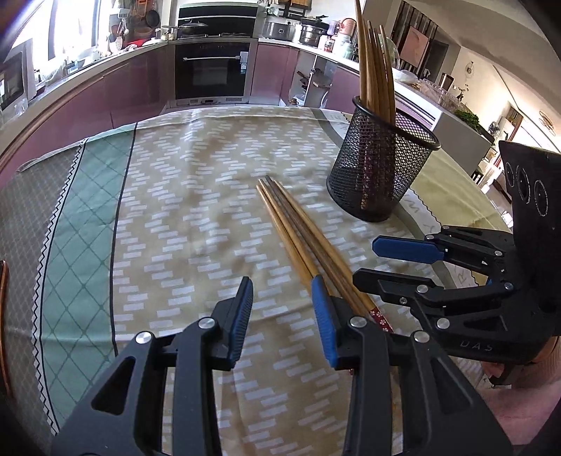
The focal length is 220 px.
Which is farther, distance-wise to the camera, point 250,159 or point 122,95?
point 122,95

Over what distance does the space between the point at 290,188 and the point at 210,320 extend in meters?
0.155

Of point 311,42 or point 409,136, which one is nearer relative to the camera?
point 409,136

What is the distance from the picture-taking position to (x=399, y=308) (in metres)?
0.146

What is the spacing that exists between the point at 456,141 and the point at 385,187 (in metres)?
0.830

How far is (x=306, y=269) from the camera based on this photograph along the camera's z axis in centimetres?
15.4

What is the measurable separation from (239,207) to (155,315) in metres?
0.110

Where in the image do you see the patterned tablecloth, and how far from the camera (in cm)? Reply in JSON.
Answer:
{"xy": [182, 218], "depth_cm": 16.3}

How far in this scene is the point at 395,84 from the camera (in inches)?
26.28

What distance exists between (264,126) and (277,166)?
86 mm

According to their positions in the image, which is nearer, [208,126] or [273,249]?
[273,249]

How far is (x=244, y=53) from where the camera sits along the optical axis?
160.2 centimetres

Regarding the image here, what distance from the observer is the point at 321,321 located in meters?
0.089

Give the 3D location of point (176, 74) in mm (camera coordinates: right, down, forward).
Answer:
(-1056, -1529, 1575)

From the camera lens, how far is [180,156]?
20.5cm

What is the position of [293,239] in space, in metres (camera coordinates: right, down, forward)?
(0.009, 0.010, 0.168)

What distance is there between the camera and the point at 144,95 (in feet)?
3.732

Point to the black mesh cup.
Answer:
(380, 168)

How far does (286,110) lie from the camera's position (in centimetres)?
30.2
